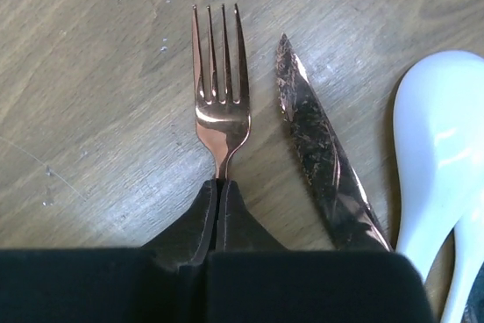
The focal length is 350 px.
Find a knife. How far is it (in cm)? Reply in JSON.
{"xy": [321, 152], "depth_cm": 14.3}
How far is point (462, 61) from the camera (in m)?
0.128
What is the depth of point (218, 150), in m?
0.149
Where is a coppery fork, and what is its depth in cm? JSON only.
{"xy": [223, 115], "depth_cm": 14.8}
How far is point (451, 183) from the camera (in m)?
0.125
